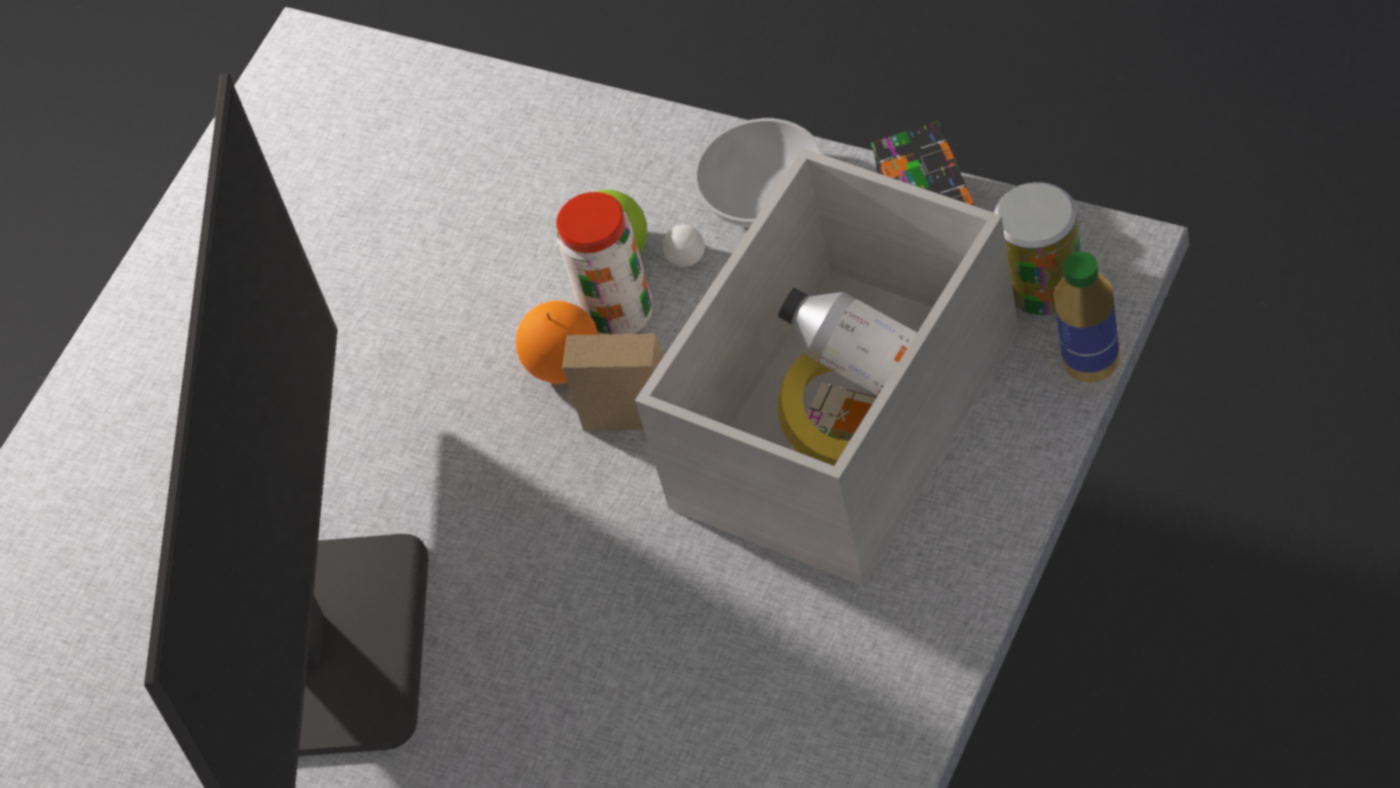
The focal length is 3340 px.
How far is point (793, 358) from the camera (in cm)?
306.5
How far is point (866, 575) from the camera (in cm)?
291.1
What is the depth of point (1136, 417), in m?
3.781
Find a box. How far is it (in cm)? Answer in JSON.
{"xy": [609, 377], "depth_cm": 298.4}
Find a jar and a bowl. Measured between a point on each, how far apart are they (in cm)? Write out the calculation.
Jar: pixel (604, 263), depth ≈ 301.6 cm
Bowl: pixel (748, 166), depth ≈ 320.2 cm
Difference in the image plane ≈ 16.6 cm
Depth difference = 320.2 − 301.6 = 18.6 cm
Straight-line distance = √(difference in the image plane² + depth difference²) = √(16.6² + 18.6²) = 24.9 cm
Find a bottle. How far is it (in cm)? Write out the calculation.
Location: (848, 336)
Opposite edges: (784, 301), (897, 364)
Size in pixels = √((897 − 784)² + (364 − 301)²) = 129 px
Physical size ≈ 11.7 cm
Depth = focal length × physical size / size in pixels = 3340 × 11.7 / 129 = 302.9 cm
